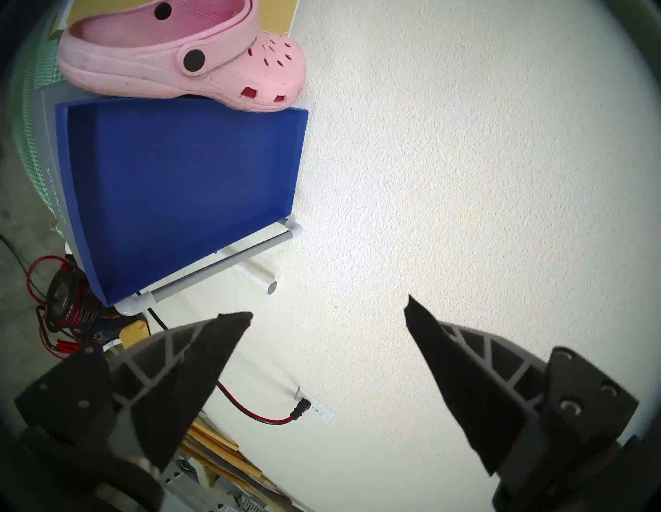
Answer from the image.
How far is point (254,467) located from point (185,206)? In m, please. A string stretched from point (254,467) to point (185,206) would measure 1.379 m.
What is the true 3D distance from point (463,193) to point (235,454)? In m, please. The vector from point (463,193) to point (235,454) has a length of 1.462 m.
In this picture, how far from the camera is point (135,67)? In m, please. The estimated depth of point (135,67) from the camera is 0.127 m.
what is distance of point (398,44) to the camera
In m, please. In this image, the depth of point (398,44) is roughly 0.291 m.
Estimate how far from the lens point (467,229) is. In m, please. Point (467,229) has a depth from the camera of 0.324 m.
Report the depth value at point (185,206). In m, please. From the viewpoint of this photo, point (185,206) is 0.259 m away.
